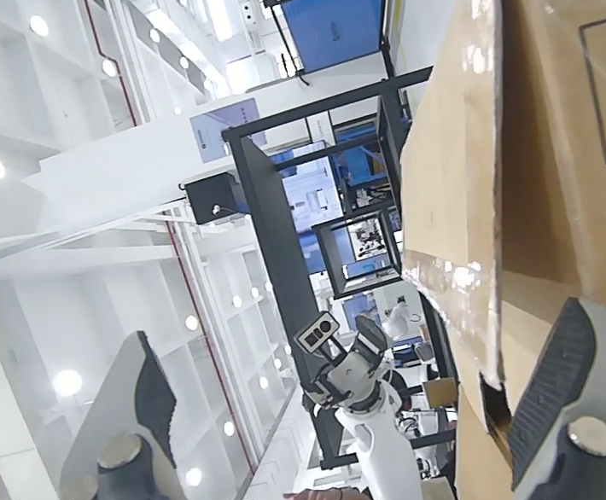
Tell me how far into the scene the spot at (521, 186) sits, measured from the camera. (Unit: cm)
about 11.3 cm
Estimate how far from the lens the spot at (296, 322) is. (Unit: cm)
about 98.0 cm
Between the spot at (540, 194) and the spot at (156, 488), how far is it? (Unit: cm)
about 11.2 cm
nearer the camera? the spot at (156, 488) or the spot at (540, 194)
the spot at (156, 488)
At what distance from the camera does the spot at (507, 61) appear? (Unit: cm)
about 10.8 cm
